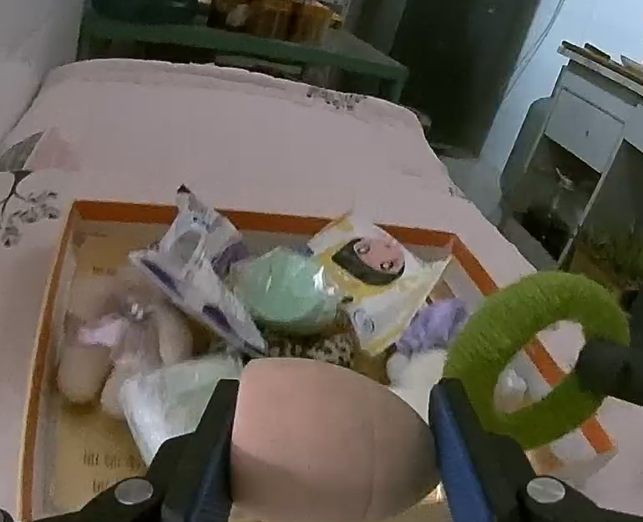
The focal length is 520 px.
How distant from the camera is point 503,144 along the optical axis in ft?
8.166

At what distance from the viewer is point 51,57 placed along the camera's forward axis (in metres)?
0.674

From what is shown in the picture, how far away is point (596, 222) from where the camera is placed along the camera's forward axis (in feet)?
4.601

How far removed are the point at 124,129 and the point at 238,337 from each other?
0.358 m

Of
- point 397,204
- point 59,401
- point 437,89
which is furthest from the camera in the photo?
point 437,89

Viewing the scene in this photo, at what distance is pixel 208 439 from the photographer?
0.092 m

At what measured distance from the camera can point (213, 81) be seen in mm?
660

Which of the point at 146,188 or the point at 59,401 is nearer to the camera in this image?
the point at 59,401

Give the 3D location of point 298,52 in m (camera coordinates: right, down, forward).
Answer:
(-0.057, -0.488, 1.133)

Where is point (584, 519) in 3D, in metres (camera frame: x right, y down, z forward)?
(0.040, 0.040, 0.064)

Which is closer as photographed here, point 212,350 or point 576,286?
point 576,286

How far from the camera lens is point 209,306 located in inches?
8.91

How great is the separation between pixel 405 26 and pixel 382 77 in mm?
1038

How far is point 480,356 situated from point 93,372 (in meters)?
0.167

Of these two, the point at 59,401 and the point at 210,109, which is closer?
the point at 59,401

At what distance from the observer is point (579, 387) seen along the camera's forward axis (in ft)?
0.556

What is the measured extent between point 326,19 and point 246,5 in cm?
19.9

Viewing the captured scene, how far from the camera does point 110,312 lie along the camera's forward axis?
0.775 ft

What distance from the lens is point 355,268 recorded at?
326 millimetres

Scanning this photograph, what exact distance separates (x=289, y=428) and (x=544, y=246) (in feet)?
5.523

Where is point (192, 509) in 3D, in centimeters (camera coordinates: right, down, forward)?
(-2.1, 3.9, 7.3)

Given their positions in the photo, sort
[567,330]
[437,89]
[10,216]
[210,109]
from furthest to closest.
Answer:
[437,89] → [210,109] → [567,330] → [10,216]

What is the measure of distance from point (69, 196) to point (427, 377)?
302mm
